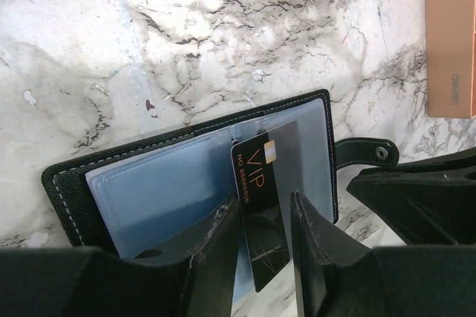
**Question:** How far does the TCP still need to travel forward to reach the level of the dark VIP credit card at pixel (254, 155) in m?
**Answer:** around 0.015 meters

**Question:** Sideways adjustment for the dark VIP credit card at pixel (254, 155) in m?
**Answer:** 0.006 meters left

